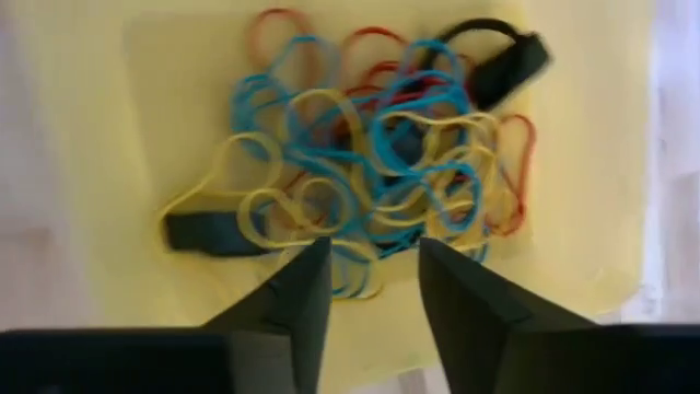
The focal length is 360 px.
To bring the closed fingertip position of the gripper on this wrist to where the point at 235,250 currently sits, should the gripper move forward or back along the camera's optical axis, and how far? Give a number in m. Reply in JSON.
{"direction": "forward", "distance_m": 0.081}

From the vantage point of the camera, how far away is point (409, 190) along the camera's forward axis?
8.10 inches

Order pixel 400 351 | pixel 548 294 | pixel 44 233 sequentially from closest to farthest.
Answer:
pixel 44 233 < pixel 400 351 < pixel 548 294

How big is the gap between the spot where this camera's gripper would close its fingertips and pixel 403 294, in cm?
13.2

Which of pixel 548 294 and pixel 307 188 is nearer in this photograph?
pixel 307 188

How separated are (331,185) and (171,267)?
0.320 ft

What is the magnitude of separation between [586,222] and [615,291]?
6.9cm

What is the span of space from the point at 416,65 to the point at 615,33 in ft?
0.506

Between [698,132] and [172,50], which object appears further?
[698,132]

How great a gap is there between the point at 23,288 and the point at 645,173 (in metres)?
0.405

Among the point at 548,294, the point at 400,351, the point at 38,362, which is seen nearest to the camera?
the point at 38,362

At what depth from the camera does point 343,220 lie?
0.206 m

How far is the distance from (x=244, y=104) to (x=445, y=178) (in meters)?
0.119

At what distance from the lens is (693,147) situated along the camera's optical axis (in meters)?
0.278

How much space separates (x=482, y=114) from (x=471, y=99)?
0.038 feet

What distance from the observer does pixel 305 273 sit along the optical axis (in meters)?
0.080

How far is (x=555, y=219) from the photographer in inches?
9.97

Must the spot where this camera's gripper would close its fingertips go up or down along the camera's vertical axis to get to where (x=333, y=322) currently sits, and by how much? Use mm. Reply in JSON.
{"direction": "down", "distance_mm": 59}

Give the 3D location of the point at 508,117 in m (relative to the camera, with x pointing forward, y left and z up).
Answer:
(0.228, -0.103, 0.051)

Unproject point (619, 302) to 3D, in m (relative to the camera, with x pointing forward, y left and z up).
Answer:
(0.284, -0.219, -0.085)

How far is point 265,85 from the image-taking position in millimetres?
187

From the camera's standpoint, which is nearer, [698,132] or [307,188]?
[307,188]

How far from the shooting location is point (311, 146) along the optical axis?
0.642 ft

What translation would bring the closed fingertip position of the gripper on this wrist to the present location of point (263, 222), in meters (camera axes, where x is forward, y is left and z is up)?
(0.078, 0.055, 0.005)

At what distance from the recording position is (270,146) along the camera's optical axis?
0.193 metres

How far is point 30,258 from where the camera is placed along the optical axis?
173 millimetres

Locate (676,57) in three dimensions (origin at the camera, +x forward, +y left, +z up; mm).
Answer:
(260, -241, 102)
